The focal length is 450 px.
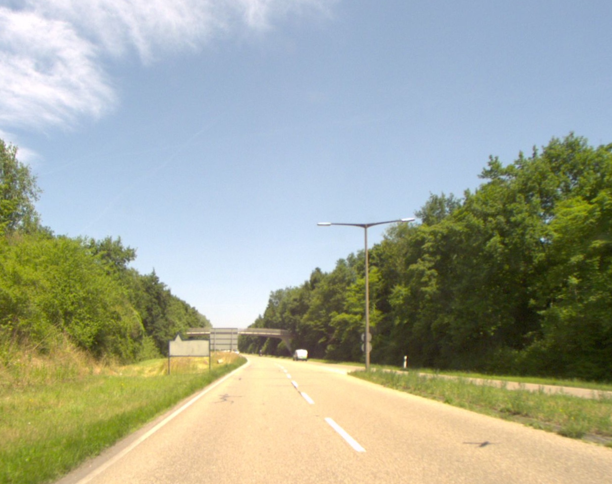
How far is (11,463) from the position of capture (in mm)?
5164

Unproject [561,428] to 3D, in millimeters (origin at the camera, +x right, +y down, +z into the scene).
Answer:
(4628, 3395, 8288)

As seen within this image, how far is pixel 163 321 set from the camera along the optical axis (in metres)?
72.7

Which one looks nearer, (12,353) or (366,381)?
(12,353)

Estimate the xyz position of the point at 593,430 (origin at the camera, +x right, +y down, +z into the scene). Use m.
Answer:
(4.72, 3.11, 7.55)

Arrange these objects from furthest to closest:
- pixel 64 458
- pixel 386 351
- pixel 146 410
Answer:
pixel 386 351 > pixel 146 410 > pixel 64 458

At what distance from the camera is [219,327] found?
2570 inches

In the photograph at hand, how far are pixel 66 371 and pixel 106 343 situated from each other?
9217 mm

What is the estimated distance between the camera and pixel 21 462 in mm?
5131

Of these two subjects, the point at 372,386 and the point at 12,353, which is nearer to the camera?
the point at 12,353

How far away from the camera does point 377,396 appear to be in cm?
1509

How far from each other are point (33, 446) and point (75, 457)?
186 cm

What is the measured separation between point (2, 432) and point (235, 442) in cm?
517

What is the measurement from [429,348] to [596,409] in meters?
32.7

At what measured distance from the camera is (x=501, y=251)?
30.8 metres

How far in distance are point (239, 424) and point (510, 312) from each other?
32.7 m

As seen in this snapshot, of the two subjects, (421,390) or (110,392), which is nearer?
(421,390)

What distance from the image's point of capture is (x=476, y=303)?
1335 inches

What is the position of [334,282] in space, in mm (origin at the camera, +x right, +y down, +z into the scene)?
(4044, 6605, 73196)

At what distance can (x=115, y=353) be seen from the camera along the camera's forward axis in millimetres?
32342

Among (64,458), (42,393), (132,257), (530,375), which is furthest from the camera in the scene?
(132,257)

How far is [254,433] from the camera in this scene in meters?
8.28

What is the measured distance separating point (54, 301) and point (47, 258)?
2.98m
